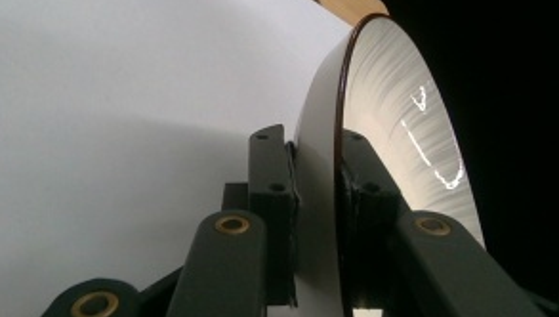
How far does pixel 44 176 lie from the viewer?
13.0 centimetres

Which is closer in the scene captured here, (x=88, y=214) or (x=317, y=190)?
(x=317, y=190)

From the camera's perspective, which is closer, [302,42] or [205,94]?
[205,94]

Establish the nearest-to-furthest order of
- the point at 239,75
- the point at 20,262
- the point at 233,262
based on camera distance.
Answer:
the point at 233,262, the point at 20,262, the point at 239,75

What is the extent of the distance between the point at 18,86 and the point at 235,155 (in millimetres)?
104

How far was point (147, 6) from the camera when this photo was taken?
184 mm

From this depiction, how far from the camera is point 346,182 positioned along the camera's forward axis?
87 mm

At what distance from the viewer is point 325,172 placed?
0.296ft

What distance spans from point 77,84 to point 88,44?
1.9cm

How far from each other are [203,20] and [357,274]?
0.557 ft

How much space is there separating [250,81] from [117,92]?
0.299 ft

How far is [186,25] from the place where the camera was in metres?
0.20

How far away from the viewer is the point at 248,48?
0.791 ft

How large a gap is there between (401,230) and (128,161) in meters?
0.12

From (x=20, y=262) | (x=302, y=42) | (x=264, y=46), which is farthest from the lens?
(x=302, y=42)

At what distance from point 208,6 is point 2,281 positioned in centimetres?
16.2

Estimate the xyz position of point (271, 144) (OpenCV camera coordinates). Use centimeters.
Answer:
(-0.2, -0.4, 11.2)

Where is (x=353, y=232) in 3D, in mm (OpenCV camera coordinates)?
(15, 15, 83)

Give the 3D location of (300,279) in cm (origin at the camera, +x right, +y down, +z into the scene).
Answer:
(0.5, 2.6, 9.0)

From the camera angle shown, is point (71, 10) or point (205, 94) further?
point (205, 94)

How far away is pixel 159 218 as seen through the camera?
6.41 inches

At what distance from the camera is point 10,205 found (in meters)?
0.12

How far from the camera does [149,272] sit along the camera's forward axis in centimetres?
15.4
